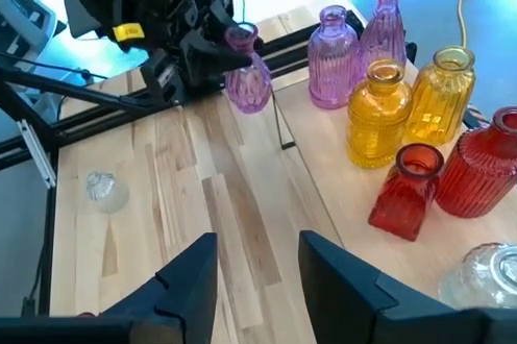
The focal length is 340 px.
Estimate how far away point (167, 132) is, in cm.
73.7
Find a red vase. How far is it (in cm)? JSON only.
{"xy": [492, 157], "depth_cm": 28.7}
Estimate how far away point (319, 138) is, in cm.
45.6
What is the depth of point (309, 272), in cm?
9.3
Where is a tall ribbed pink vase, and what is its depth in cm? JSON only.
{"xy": [335, 42], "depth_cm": 40.1}
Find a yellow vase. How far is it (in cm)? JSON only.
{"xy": [380, 99], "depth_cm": 34.0}
